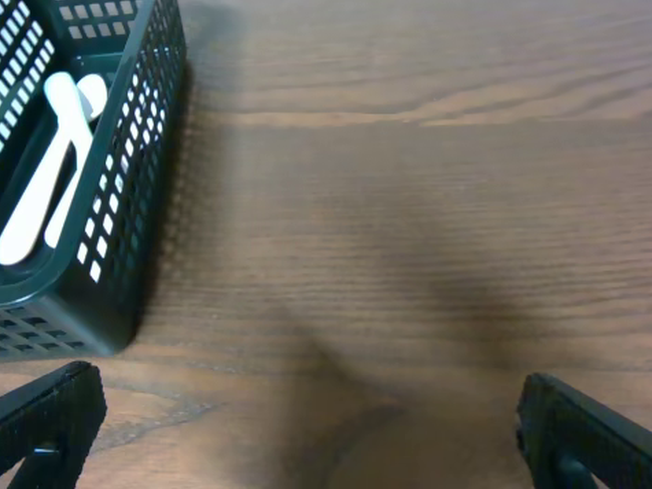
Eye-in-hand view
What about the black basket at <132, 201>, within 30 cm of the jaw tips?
yes
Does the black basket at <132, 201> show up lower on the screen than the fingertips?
no
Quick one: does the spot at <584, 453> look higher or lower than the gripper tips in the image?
lower
